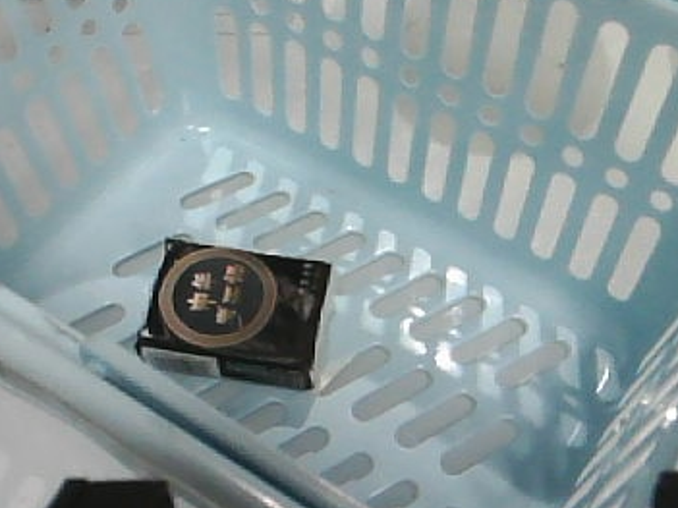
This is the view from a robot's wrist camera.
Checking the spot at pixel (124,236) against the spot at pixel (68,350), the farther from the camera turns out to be the spot at pixel (124,236).
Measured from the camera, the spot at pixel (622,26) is 31.6 cm away.
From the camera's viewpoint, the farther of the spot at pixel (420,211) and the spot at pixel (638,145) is the spot at pixel (420,211).
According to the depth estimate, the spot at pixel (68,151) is 43.2 cm from the camera.
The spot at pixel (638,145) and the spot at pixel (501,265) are 10.6 cm apart.
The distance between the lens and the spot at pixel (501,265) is 43.5 cm.
